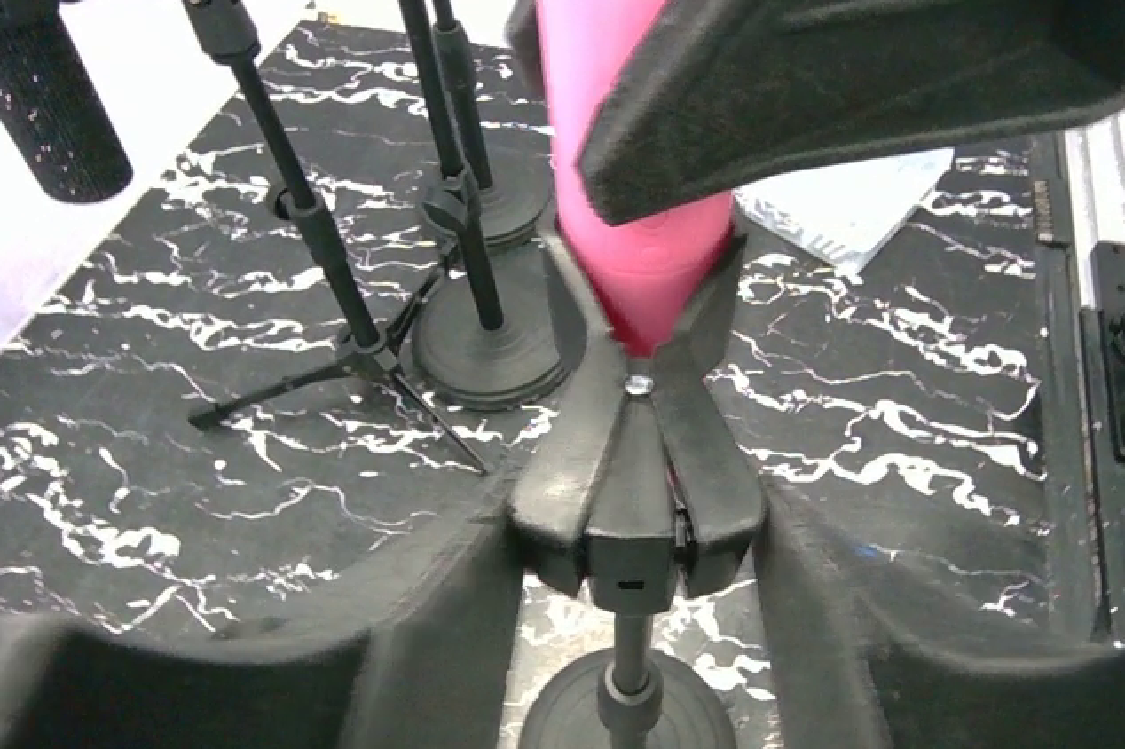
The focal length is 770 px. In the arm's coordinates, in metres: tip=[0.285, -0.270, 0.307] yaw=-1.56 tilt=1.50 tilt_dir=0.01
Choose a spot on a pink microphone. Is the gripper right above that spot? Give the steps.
Pink microphone: pixel (645, 258)
Spot straight below the gripper: (637, 485)
Offset right in the image ≈ 0.001 m
Offset up in the image ≈ 0.025 m
Image right, in the arm's axes = (cos(yaw), sin(yaw)) = (cos(-1.56), sin(-1.56)) = (0.011, -1.000)
Image up, in the arm's axes = (-sin(yaw), cos(yaw)) = (1.000, 0.011)
Move = offset right × image right + offset up × image up = 0.001 × (0.011, -1.000) + 0.025 × (1.000, 0.011) = (0.025, -0.001) m
Goal = tip + move = (0.285, -0.270) + (0.025, -0.001) = (0.310, -0.271) m
Length of the move = √(0.025² + (-0.001)²) = 0.025 m
Lined up (within 0.02 m)? 0.025 ≥ 0.02, so no
